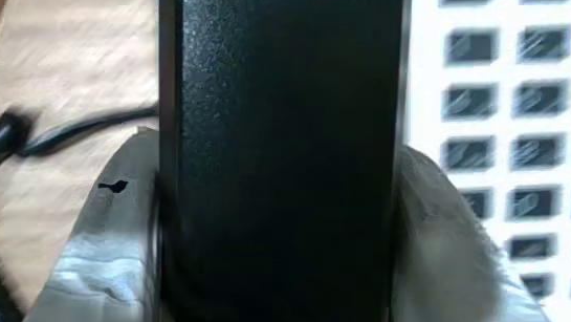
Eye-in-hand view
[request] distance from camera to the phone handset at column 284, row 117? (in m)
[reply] approximately 0.11 m
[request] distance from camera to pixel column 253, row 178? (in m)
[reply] approximately 0.12 m
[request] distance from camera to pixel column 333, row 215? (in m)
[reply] approximately 0.12 m
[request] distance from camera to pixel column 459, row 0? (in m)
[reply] approximately 0.19 m
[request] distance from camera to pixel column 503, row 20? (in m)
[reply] approximately 0.20 m
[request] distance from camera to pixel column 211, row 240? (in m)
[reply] approximately 0.12 m
